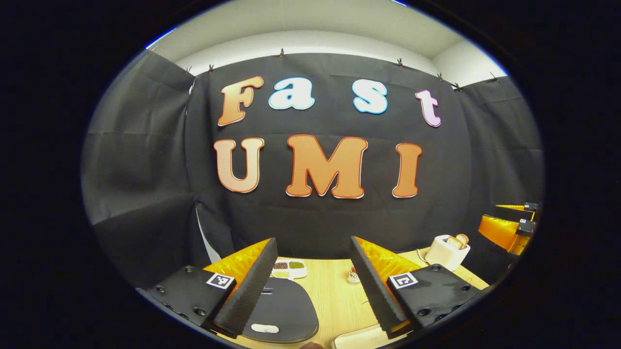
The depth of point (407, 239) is 61.7 centimetres.
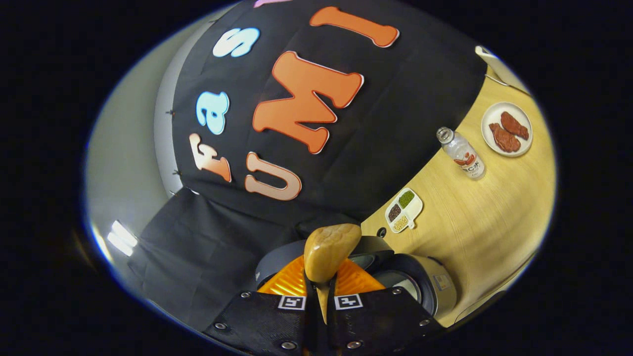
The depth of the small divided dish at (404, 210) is 52.4 centimetres.
